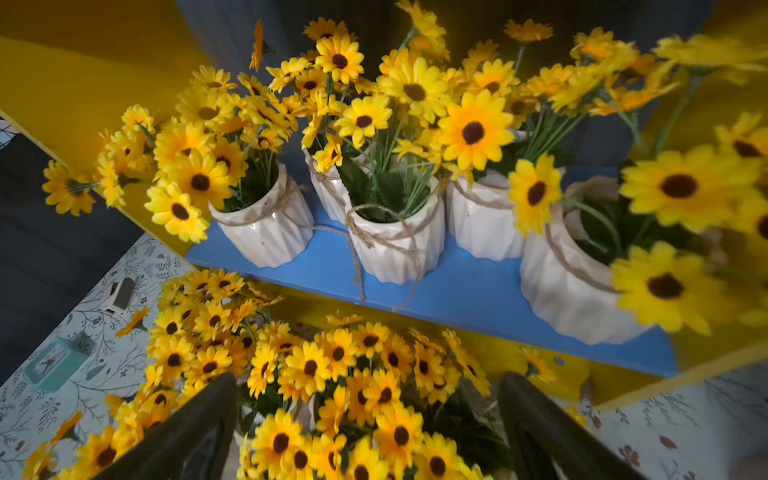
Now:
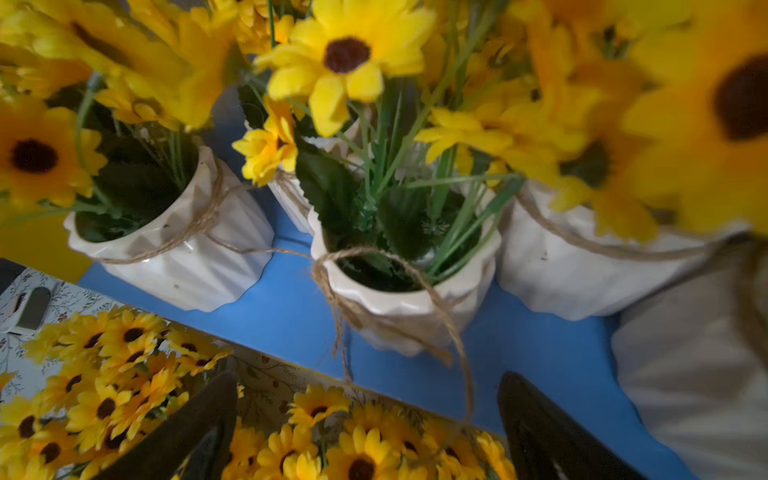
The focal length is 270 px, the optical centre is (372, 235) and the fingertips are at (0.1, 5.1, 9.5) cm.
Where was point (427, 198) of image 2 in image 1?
[403, 182]
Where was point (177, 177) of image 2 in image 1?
[267, 182]
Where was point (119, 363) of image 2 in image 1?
[221, 295]
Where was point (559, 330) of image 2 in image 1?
[492, 267]
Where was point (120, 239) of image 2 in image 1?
[241, 210]
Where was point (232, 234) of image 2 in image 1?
[294, 214]
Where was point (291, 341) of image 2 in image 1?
[327, 280]
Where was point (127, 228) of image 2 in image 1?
[240, 207]
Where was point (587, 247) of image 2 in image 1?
[484, 204]
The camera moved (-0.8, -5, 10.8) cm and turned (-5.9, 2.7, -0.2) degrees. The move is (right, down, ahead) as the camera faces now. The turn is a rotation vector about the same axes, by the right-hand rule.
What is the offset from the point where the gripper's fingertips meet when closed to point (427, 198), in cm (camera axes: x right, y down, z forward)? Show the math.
In image 1: (403, 182)
Lens distortion: small, but non-square pixels can throw off triangulation
Estimated depth ≈ 10.9 cm
Right of the camera = (x − centre x) × depth / focal length = (427 − 372) × 10.9 / 270 = 2.2 cm
Down from the camera = (y − centre y) × depth / focal length = (198 − 235) × 10.9 / 270 = -1.5 cm
Offset = (right, down, depth) − fingertips = (2.2, -1.5, 10.9) − (0.1, 5.1, 9.5) = (2.1, -6.6, 1.4) cm
Would closing now pinch that exact spot? no
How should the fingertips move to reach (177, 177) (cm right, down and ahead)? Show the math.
In image 1: (267, 182)
Lens distortion: small
Without the rotation = (267, 182) rotated by (5.9, -2.7, 0.2) degrees = (249, 151)
Disparity in x = 249 − 177 = 72 px
Pixels from centre = 249 − 372 = -123 px
Depth = (focal length × move right − pixels from centre × move ahead) / disparity = (270 × (-0.8) − (-123) × 10.8) / 72 = (-216 − (-1328.4)) / 72 = 1112.4 / 72 = 15.5 cm
Right of the camera ≈ -11.3 cm
Down from the camera ≈ -3.1 cm
Offset = (right, down, depth) − fingertips = (-11.3, -3.1, 15.5) − (0.1, 5.1, 9.5) = (-11.4, -8.2, 6.0) cm
Would closing now pinch that exact spot? no
